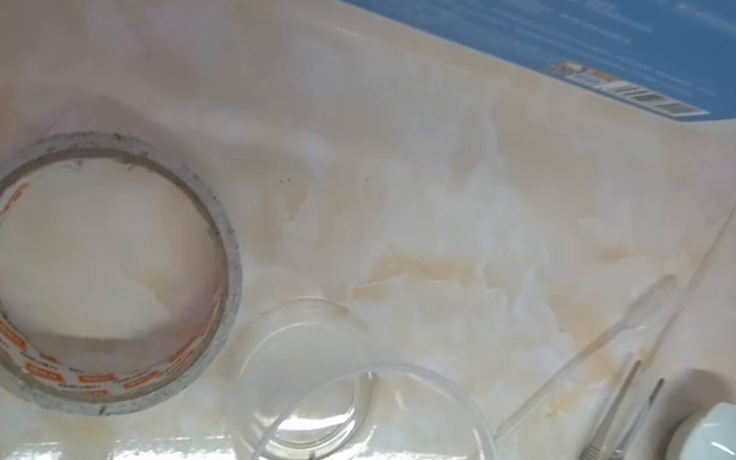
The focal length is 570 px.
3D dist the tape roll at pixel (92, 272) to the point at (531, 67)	19.1 cm
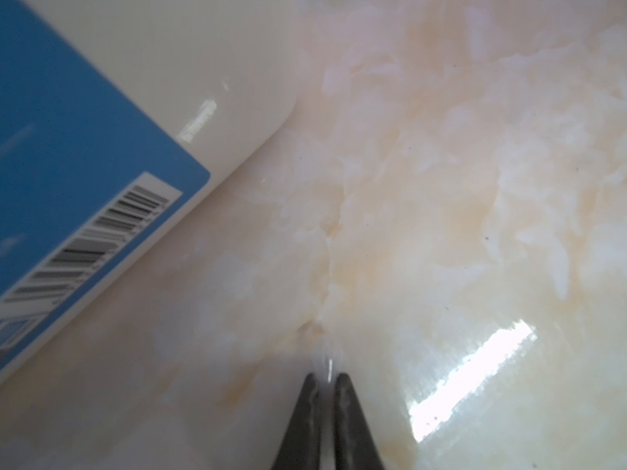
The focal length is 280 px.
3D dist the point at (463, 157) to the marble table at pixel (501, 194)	2.0 cm
